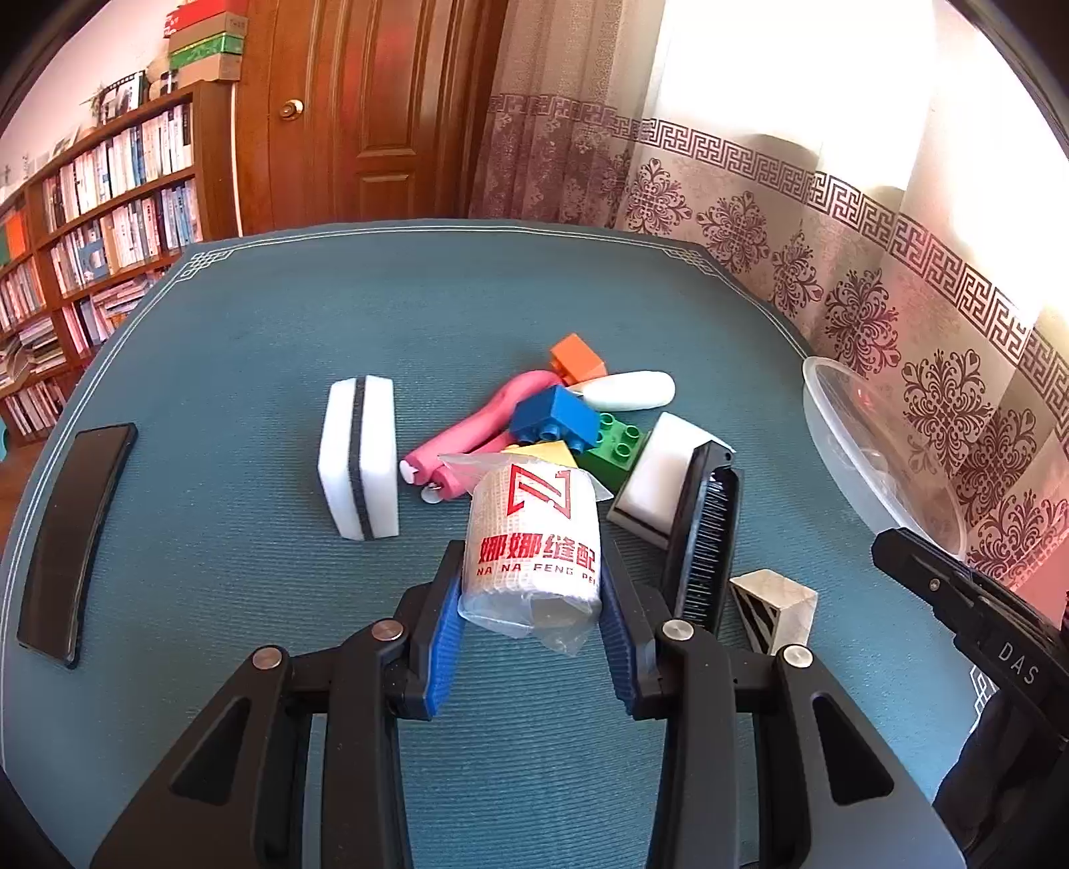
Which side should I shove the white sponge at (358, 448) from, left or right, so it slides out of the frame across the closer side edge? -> right
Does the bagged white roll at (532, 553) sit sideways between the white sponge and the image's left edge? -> no
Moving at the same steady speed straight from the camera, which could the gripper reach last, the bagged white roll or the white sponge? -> the white sponge
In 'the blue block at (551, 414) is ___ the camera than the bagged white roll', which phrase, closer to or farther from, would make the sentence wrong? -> closer to
